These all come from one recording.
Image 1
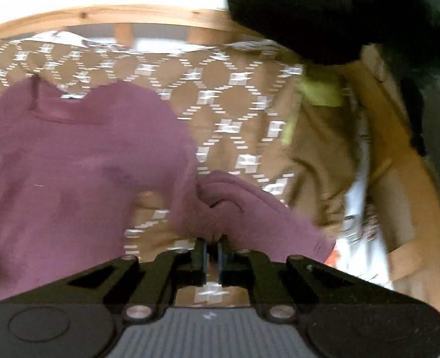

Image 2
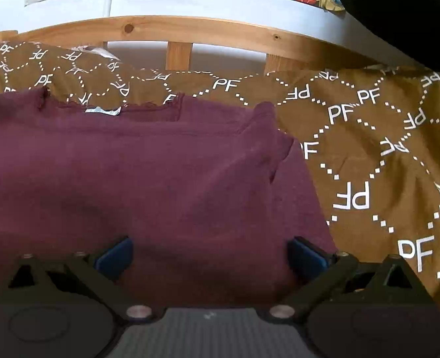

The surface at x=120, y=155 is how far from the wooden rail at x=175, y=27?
About 33.6cm
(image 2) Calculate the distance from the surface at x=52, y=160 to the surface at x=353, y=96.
About 34.1cm
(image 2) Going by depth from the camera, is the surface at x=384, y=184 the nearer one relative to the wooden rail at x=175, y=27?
Yes
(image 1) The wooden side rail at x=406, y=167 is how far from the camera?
About 29.4cm
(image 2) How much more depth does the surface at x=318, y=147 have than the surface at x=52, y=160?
About 5.0cm
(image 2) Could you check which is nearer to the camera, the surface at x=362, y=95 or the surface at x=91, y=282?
The surface at x=91, y=282
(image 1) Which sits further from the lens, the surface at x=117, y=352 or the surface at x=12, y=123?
The surface at x=12, y=123
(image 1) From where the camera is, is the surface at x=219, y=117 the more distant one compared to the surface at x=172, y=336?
Yes
